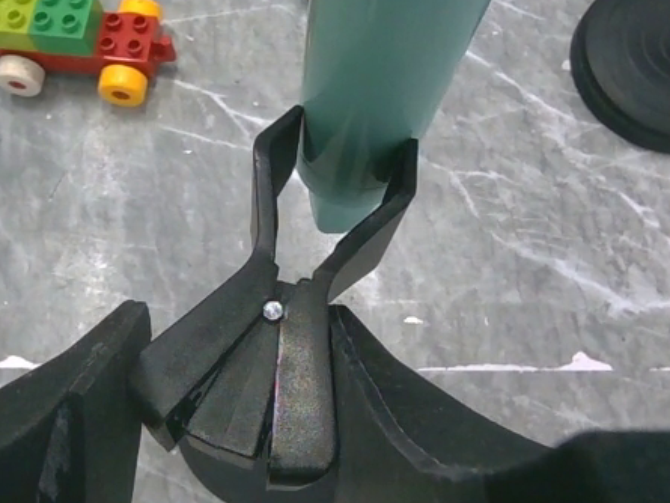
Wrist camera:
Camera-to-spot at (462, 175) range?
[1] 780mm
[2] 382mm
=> 2
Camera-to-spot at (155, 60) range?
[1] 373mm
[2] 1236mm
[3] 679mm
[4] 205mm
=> 1
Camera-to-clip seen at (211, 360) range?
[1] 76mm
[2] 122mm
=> 2
